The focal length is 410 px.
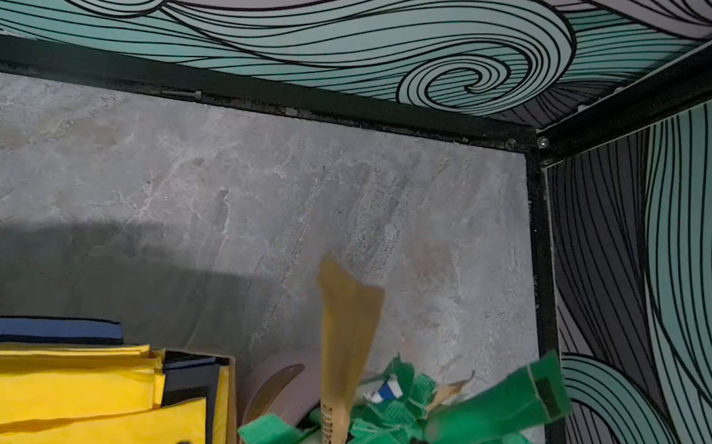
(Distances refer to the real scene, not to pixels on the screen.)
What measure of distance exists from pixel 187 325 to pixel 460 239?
0.873ft

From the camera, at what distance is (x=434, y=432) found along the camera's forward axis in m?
0.140

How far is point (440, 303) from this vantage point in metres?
0.400

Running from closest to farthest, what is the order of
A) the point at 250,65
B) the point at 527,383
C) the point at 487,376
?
the point at 527,383, the point at 250,65, the point at 487,376

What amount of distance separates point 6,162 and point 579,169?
55.8 centimetres

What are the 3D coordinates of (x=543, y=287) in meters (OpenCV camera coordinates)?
(0.204, 0.069, 0.492)

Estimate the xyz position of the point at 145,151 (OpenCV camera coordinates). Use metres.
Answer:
(-0.175, -0.055, 0.322)

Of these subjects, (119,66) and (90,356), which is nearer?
(90,356)

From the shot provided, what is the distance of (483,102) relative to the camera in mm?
465

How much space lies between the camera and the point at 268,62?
378 mm

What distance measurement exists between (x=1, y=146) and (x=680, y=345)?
1.912ft

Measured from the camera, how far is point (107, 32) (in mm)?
325

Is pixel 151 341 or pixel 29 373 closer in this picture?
pixel 29 373

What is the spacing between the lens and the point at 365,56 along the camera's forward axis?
1.259ft

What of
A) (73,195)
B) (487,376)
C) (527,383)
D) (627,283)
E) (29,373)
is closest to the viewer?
(527,383)

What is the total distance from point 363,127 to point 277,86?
0.094 m

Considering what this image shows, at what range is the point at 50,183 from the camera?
11.40 inches

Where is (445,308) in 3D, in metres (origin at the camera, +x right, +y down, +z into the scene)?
(0.081, 0.077, 0.401)

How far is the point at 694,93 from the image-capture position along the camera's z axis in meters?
0.392

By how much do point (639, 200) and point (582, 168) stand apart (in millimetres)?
71

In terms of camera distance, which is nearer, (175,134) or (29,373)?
(29,373)

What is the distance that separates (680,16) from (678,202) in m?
0.149

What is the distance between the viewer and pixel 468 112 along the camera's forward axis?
0.485m
